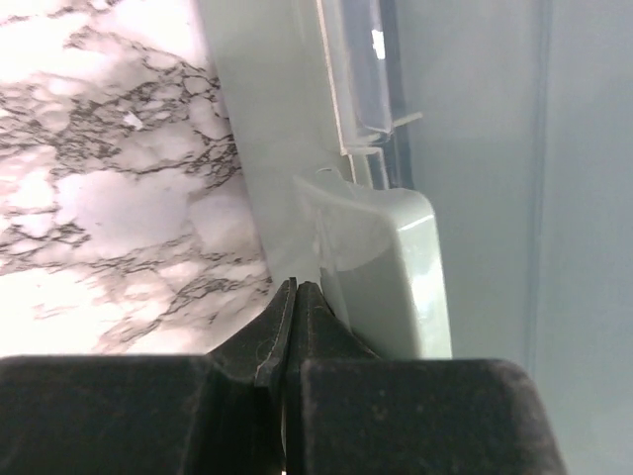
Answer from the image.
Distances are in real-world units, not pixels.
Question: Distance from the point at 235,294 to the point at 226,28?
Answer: 14.1 cm.

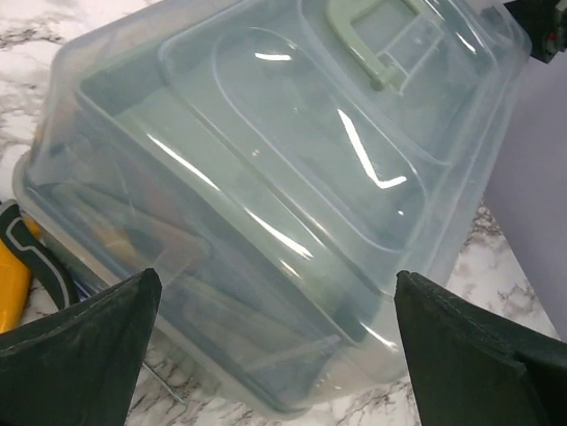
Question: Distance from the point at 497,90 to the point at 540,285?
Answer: 45.7 cm.

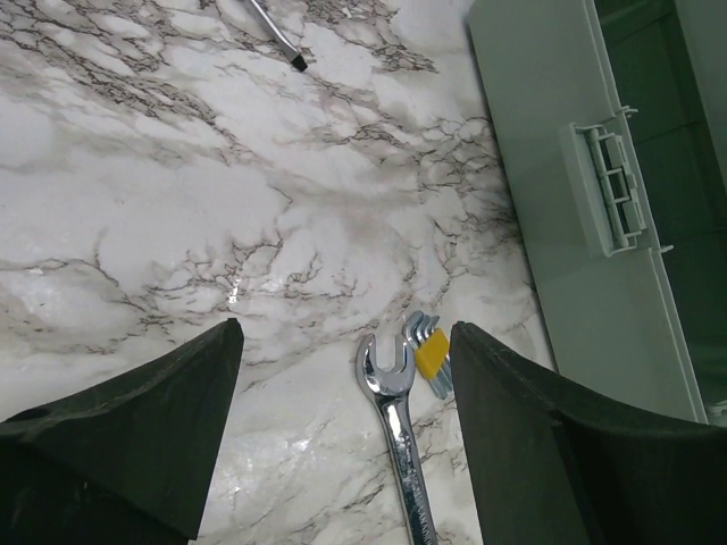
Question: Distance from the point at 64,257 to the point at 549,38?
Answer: 34.6 cm.

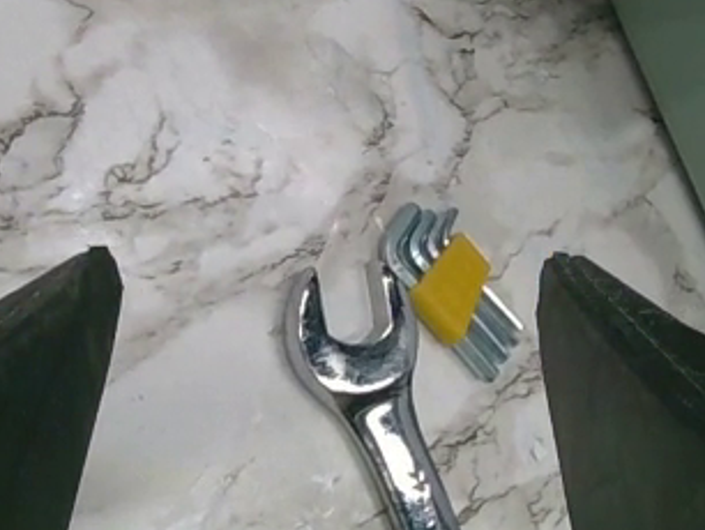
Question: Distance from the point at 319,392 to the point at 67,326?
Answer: 14.4 cm.

